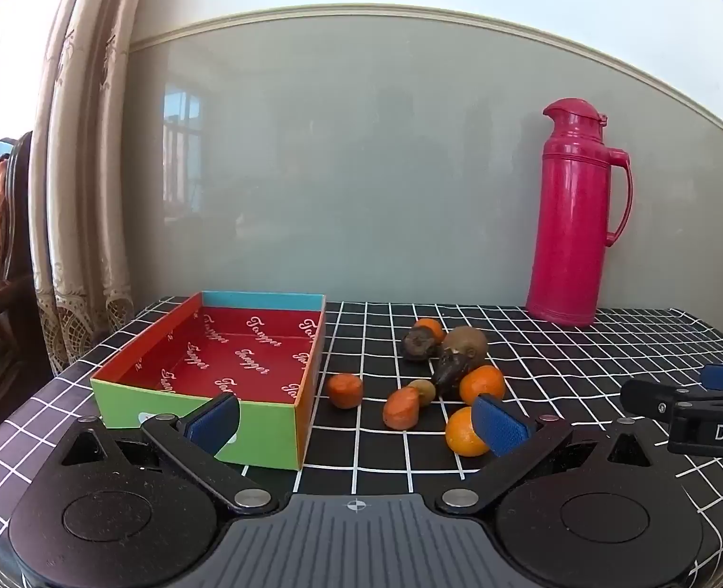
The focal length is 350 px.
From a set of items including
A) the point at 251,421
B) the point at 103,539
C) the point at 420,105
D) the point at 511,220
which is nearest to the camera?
the point at 103,539

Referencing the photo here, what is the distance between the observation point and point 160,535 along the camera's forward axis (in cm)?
4.3

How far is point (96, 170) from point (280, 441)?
60.2cm

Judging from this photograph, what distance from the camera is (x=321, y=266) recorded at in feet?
2.018

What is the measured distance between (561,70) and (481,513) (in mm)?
754

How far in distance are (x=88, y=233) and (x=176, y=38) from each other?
1.380 feet

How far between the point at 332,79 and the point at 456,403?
0.538 metres

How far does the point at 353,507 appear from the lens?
0.191 feet

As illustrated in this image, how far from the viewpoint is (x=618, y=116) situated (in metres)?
0.521

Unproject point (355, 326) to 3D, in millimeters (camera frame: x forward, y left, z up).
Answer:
(493, 8, -45)

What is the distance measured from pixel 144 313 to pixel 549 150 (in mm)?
708

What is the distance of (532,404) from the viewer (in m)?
0.305

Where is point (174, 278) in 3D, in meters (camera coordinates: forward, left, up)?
(0.623, 0.364, 0.033)

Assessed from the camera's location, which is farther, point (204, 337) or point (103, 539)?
point (204, 337)

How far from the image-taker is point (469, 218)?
0.590 m

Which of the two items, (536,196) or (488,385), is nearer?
(488,385)

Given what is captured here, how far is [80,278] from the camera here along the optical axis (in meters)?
0.490

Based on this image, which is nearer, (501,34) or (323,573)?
(323,573)

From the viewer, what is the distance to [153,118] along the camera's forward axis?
1.771 ft

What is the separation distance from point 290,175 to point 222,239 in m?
0.169

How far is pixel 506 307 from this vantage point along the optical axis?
592mm

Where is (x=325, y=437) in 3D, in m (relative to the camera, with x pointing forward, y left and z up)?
(0.261, 0.028, -0.112)

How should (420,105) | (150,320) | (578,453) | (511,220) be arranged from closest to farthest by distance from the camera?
(578,453) < (150,320) < (420,105) < (511,220)
